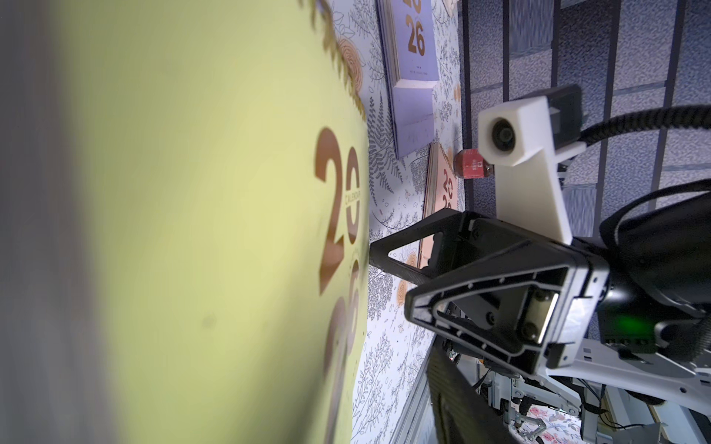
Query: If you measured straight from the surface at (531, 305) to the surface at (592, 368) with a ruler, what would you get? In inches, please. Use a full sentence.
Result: Measured in 3D, the distance from the surface at (531, 305) to the surface at (592, 368) is 14.4 in.
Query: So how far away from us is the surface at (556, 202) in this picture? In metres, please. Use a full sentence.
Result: In this image, the depth of the surface at (556, 202) is roughly 0.145 m.
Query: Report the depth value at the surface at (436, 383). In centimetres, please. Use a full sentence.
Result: The camera sees the surface at (436, 383) at a depth of 7.6 cm.
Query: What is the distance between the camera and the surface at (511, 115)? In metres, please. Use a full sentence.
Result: The range from the camera to the surface at (511, 115) is 0.136 m.
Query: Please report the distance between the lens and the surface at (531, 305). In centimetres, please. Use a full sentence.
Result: The range from the camera to the surface at (531, 305) is 12.7 cm.
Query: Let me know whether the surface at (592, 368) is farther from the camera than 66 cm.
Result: no
